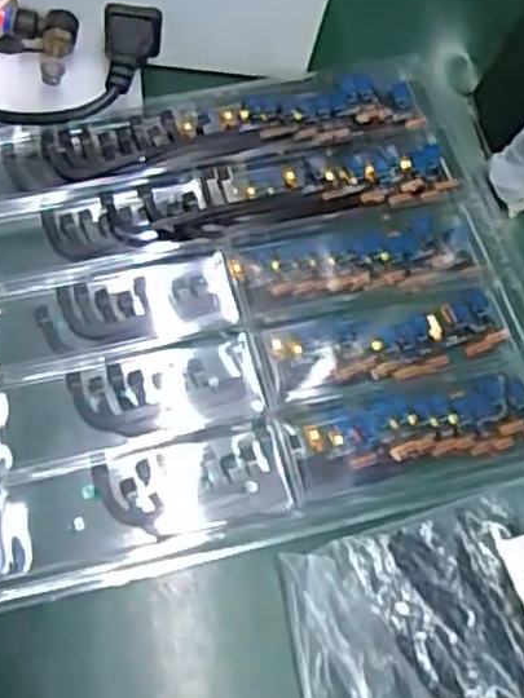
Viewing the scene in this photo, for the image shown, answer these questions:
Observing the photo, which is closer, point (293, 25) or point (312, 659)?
point (312, 659)

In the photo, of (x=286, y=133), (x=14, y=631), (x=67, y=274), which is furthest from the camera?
(x=286, y=133)

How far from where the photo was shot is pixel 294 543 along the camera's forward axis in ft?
1.128

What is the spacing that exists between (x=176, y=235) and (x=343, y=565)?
0.158 m

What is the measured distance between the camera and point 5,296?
0.364m

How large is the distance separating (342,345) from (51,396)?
0.132 m

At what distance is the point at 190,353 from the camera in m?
0.365

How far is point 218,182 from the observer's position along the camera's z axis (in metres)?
0.395

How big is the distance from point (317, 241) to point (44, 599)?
0.198m

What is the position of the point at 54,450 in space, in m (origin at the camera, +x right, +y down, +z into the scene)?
(-0.088, 0.042, 0.345)

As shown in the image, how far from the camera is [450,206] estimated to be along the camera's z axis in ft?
1.349

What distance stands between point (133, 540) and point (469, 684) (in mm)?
137

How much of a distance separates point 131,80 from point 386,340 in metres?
0.176

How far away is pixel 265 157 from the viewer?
40.3 centimetres

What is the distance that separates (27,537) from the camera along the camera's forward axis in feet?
1.081

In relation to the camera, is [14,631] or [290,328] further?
[290,328]

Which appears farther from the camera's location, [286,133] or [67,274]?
[286,133]

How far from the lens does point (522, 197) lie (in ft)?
1.374

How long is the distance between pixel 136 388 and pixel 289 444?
0.070m

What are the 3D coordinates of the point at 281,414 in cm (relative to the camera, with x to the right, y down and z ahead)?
(0.7, 2.7, 36.2)

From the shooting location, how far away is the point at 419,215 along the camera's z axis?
406 mm

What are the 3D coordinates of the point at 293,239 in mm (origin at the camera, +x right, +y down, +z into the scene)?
(15, -53, 392)

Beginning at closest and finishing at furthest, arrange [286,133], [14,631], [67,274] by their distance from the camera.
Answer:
[14,631] → [67,274] → [286,133]
